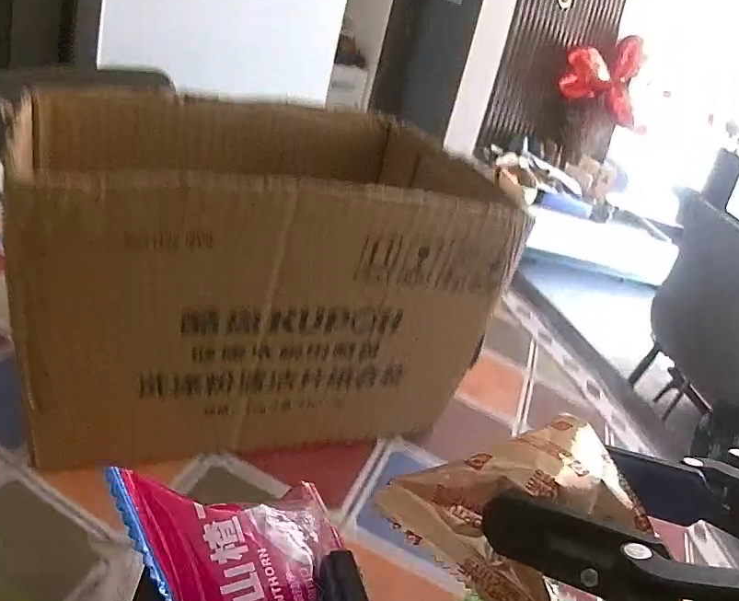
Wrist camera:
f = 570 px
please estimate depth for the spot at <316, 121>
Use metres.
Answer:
0.344 metres.
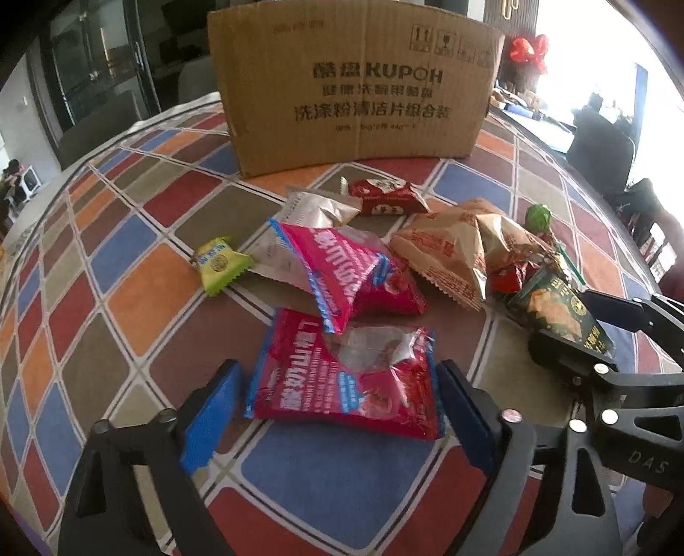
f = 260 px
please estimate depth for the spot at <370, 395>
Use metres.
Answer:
0.096 metres.
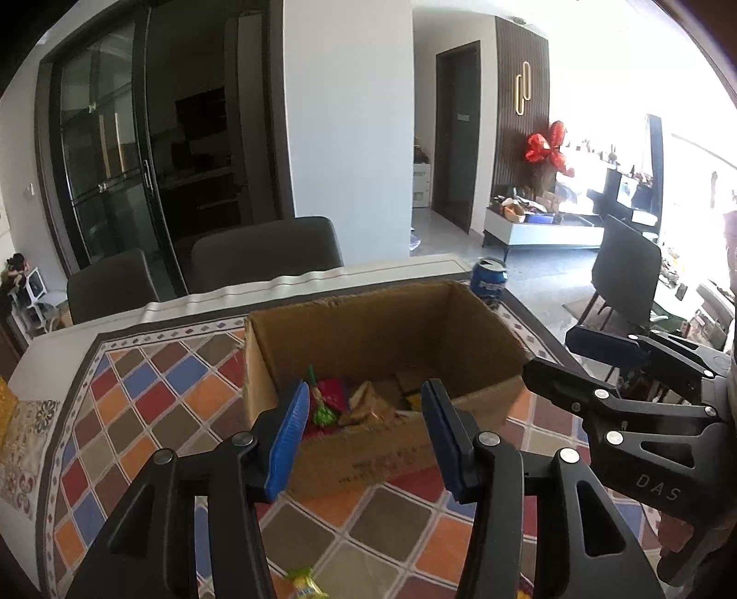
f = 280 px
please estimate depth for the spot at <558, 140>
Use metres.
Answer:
1.825 metres.
